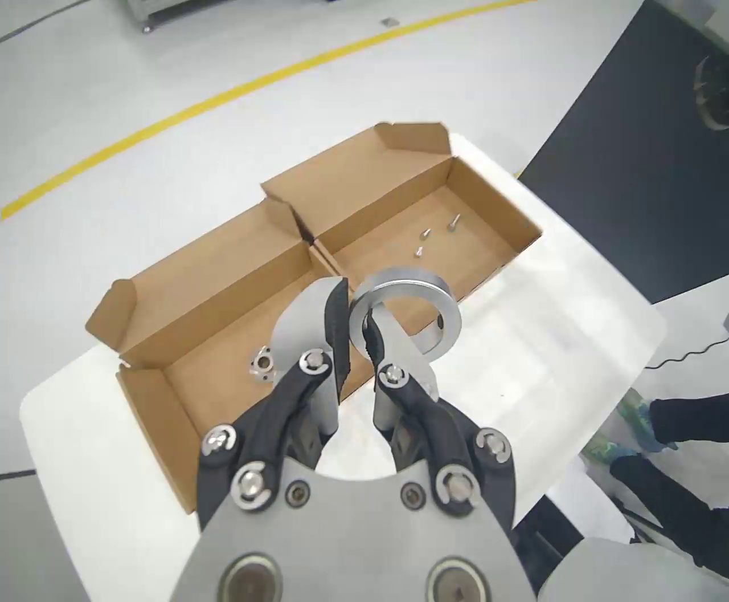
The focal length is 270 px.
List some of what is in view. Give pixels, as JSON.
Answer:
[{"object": "thick metal ring", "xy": [419, 292]}]

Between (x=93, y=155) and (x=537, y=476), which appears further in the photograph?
(x=93, y=155)

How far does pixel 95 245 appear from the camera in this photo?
4.276 feet

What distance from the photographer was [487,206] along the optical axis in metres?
0.500

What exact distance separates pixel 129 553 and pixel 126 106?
2.377 meters

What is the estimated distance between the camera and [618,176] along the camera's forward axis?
0.845 meters

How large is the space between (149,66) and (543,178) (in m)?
2.595

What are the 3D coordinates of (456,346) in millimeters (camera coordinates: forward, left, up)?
(443, -166, -69)

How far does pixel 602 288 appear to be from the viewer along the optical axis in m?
0.483

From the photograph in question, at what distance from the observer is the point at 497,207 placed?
483 mm

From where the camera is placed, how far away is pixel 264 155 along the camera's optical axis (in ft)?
4.996

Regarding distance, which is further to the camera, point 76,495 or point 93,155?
point 93,155

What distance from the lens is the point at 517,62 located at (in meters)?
1.917

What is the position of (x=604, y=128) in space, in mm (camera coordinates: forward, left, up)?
(802, -804, 567)

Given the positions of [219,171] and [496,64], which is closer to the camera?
[219,171]

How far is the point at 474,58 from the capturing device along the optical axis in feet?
6.240

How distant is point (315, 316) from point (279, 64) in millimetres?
2429

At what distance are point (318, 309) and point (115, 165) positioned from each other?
2.083 metres
